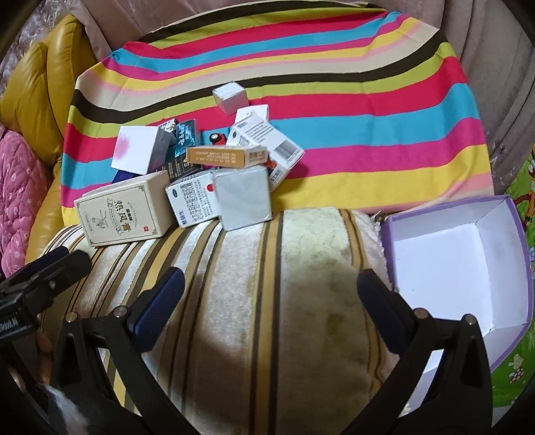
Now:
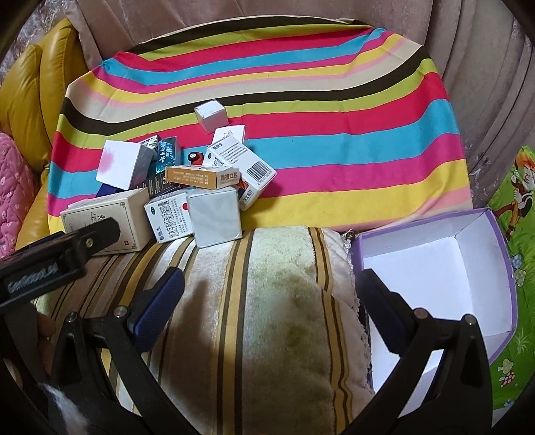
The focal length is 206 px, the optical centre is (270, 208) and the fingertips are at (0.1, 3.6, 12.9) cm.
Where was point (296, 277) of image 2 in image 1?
[333, 260]
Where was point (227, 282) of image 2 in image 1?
[260, 266]
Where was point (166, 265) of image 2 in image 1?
[190, 250]
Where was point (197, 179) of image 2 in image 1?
[222, 159]
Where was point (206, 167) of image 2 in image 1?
[231, 146]
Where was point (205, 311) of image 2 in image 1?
[236, 299]
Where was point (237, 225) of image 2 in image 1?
[267, 205]
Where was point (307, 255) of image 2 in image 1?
[341, 237]
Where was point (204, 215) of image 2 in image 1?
[232, 195]
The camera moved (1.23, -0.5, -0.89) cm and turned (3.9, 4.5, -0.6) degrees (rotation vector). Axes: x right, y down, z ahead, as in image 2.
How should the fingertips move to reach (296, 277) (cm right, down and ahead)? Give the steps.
Same point in image 1: (333, 260)
Lens distortion: too large to triangulate
Depth by eye ≈ 13.7 cm
Right of the camera ≈ 1.8 cm
Down from the camera ≈ 4.8 cm
Offset = (right, down, depth) − fingertips = (1.8, 4.8, 13.7) − (0.1, 3.6, 12.9) = (1.7, 1.2, 0.8) cm
Between the fingers? maybe
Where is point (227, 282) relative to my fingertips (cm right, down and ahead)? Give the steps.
Same point in image 1: (260, 266)
Lens distortion: too large to triangulate
Depth by eye ≈ 13.0 cm
Right of the camera ≈ -2.9 cm
Down from the camera ≈ 4.9 cm
Offset = (right, down, depth) − fingertips = (-2.9, 4.9, 13.0) − (0.1, 3.6, 12.9) = (-3.0, 1.3, 0.1) cm
Between the fingers? maybe
